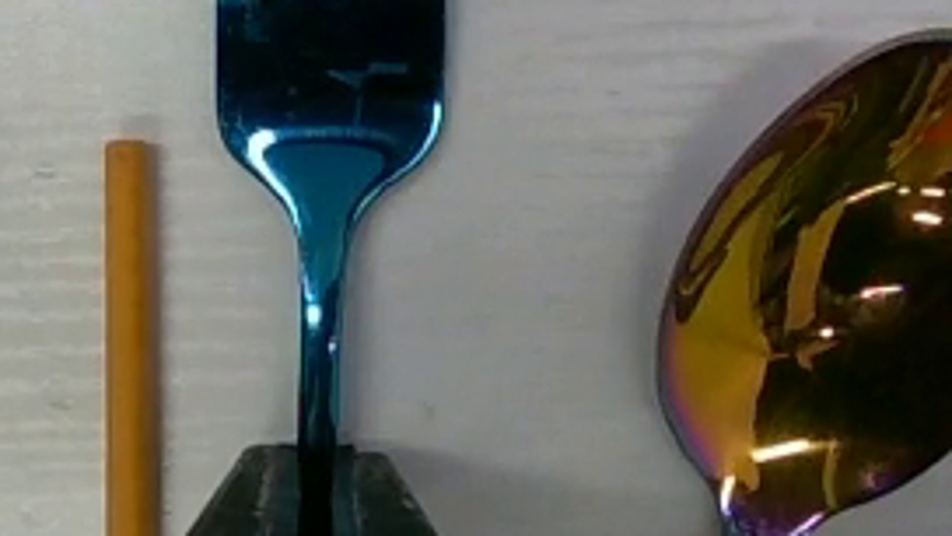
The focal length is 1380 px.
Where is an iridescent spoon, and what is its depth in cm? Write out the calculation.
Pixel: (852, 278)
Edge pixels: (693, 221), (949, 449)
Size in the image = √((949 - 693)² + (449 - 221)²) = 343 px
Physical size ≈ 3.2 cm
Distance = focal length × physical size / size in the image = 1380 × 3.2 / 343 = 12.9 cm
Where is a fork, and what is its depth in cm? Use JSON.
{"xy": [330, 64], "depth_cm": 13.9}
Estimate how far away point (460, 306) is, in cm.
14.7
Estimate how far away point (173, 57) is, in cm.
14.5
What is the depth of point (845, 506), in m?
0.134
